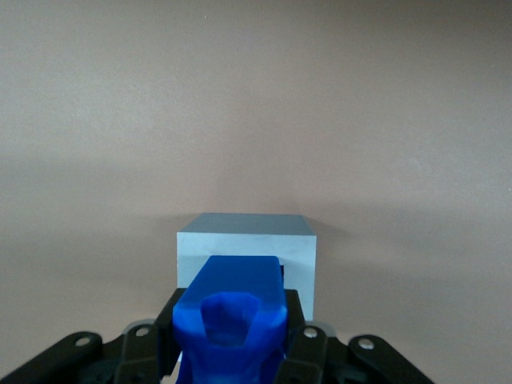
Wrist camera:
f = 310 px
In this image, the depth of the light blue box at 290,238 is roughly 196 millimeters.
